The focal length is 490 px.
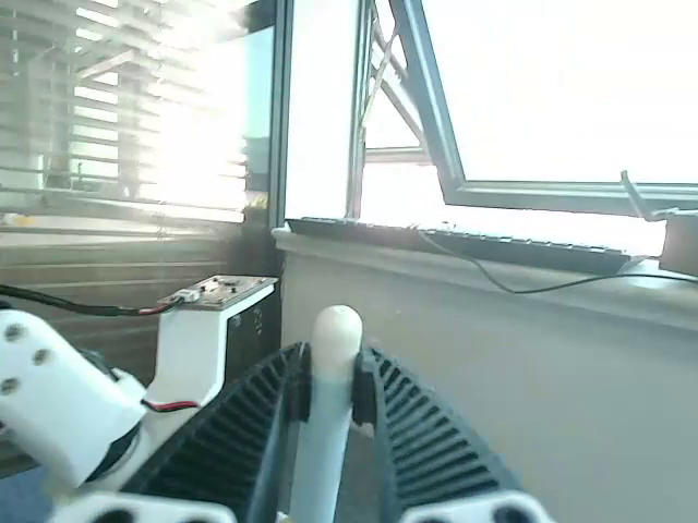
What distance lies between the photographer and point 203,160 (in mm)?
643

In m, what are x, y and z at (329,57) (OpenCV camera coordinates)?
(-0.045, -0.286, 0.687)

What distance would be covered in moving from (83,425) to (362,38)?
2.229 ft

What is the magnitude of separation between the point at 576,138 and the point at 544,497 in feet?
1.73

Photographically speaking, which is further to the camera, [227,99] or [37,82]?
[227,99]

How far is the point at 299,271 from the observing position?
0.74 meters

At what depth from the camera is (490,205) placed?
895 mm

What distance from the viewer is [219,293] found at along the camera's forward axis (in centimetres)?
21.0

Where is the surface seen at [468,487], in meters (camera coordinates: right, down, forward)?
(0.017, 0.037, 0.081)

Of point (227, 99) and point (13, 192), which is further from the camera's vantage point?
point (227, 99)

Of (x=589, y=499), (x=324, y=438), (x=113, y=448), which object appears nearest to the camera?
(x=324, y=438)

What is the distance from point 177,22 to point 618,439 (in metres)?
0.66

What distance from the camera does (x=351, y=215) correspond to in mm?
741

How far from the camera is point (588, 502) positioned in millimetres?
477

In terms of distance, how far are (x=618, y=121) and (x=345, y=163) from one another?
0.40 metres

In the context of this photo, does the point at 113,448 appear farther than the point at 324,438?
Yes

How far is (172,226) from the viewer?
63.5 cm

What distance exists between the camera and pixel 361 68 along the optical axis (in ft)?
2.36

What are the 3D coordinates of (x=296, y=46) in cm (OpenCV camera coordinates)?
(-8.7, -28.5, 65.3)

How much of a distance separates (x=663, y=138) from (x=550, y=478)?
49.1 cm

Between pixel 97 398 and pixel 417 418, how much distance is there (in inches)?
4.51

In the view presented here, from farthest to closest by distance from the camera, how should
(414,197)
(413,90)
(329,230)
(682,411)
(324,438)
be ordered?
(414,197)
(413,90)
(329,230)
(682,411)
(324,438)

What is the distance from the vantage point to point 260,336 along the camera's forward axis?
75.7cm
